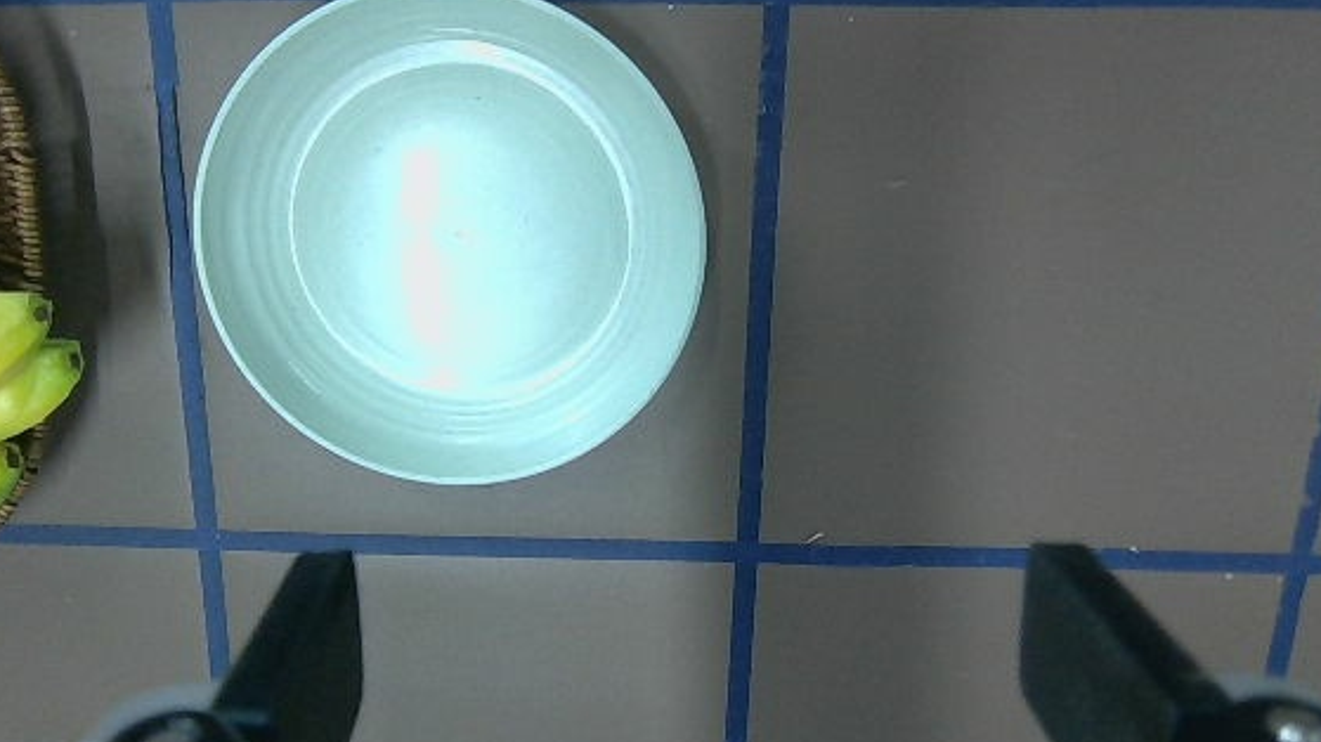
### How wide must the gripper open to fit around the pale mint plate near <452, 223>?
About 7.7 inches across.

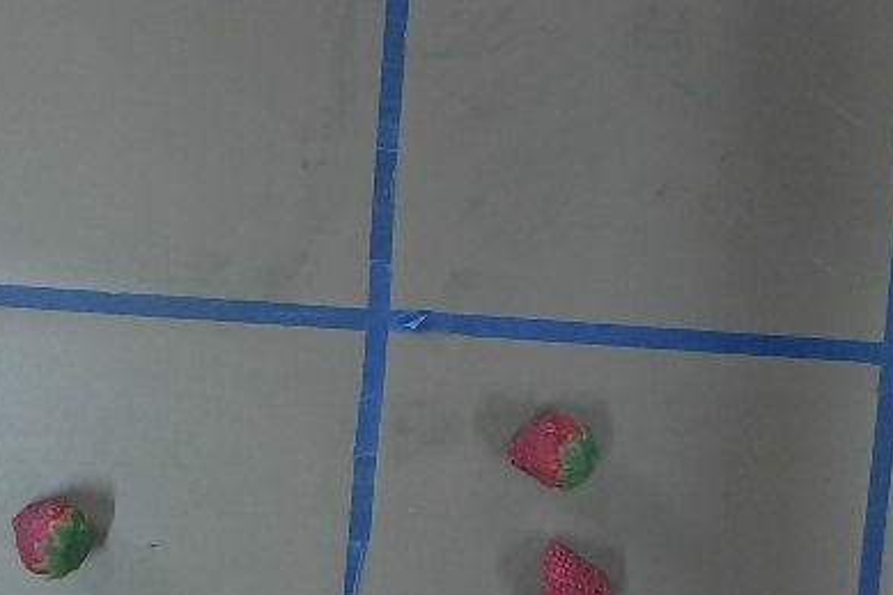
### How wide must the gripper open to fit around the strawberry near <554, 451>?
About 1.4 inches across.

